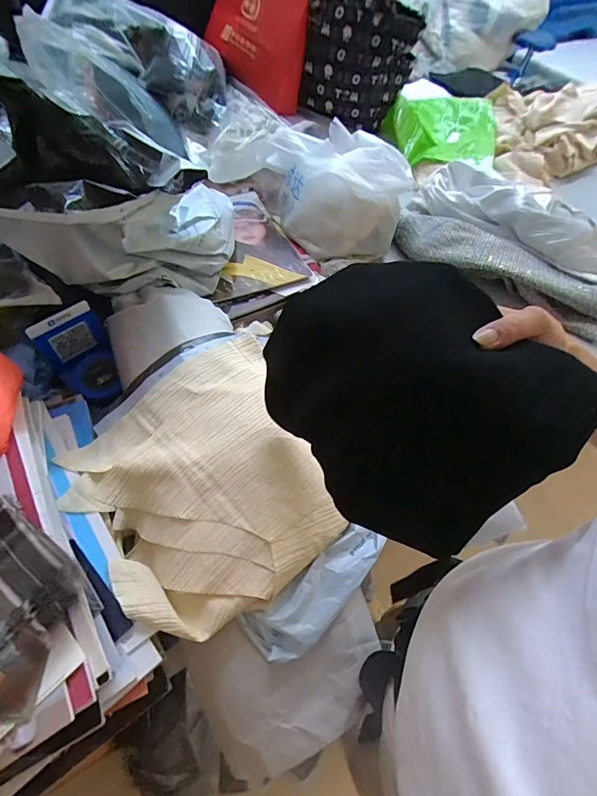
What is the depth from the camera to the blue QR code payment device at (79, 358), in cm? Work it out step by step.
Opposite edges: (57, 312), (102, 403)
Physical size across the line of sight ≈ 15.6 cm
Size in pixels = √((102 - 57)² + (403 - 312)²) = 102 px
Focal length ≈ 390 px
Depth = focal length × physical size / size in pixels = 390 × 15.6 / 102 = 59.6 cm
